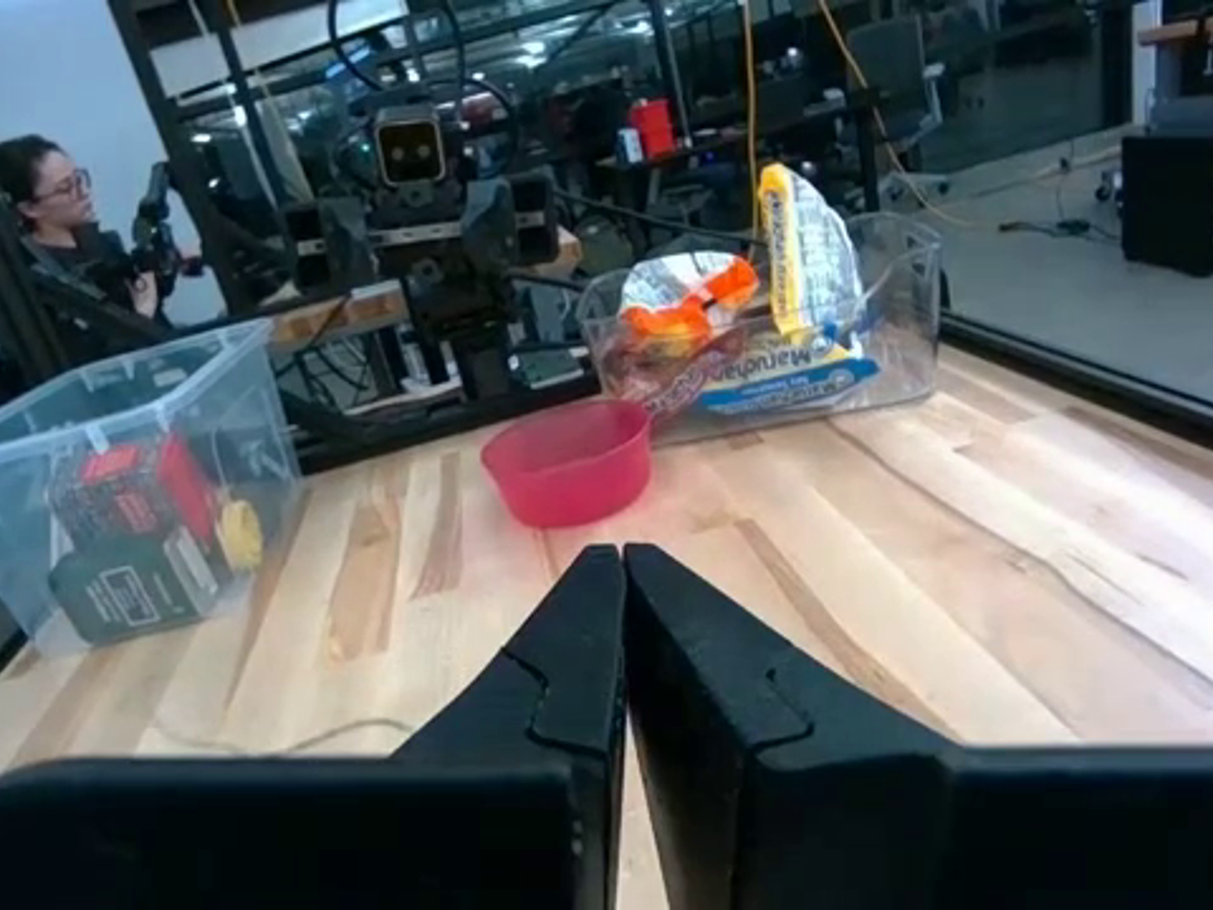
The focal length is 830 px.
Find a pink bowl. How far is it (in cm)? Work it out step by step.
Pixel: (597, 468)
Edges: (496, 484), (648, 446)
Size in the image = sqrt((648 - 496)^2 + (484 - 446)^2) = 157 px
True size ≈ 10.1 cm
Distance = focal length * true size / size in the image = 830 * 10.1 / 157 = 53.4 cm
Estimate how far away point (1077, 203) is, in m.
3.971
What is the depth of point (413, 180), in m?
0.579
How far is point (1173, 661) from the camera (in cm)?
30.7
